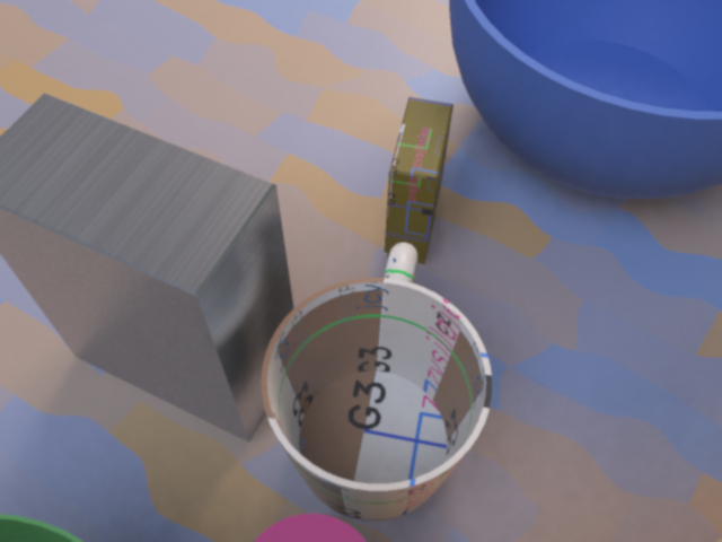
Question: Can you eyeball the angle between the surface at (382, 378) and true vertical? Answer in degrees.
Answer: 89°

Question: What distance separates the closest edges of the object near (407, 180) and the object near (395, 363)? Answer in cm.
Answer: 1.9 centimeters

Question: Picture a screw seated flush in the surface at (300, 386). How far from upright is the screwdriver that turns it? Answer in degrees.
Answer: 84°

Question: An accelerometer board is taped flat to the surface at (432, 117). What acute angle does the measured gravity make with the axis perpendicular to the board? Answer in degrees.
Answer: 0°

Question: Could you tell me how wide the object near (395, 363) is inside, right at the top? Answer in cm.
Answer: 6.6 centimeters

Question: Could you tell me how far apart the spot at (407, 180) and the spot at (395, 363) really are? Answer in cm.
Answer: 6.9 centimeters

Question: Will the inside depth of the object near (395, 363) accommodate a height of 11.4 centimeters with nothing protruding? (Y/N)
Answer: N

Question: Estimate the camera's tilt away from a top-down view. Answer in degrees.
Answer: 32°

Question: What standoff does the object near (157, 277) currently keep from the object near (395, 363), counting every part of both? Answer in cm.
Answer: 0.6 centimeters

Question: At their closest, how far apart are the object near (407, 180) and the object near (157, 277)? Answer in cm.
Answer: 5.8 centimeters

